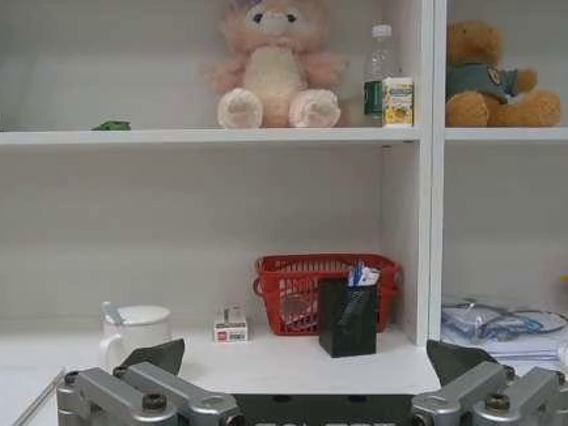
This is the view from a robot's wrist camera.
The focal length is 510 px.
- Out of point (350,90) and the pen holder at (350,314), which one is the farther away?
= point (350,90)
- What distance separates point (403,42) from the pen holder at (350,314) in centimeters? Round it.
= 46
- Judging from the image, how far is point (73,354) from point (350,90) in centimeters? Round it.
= 68
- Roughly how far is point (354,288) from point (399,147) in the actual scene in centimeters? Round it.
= 28
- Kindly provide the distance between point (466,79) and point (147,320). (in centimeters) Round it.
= 67
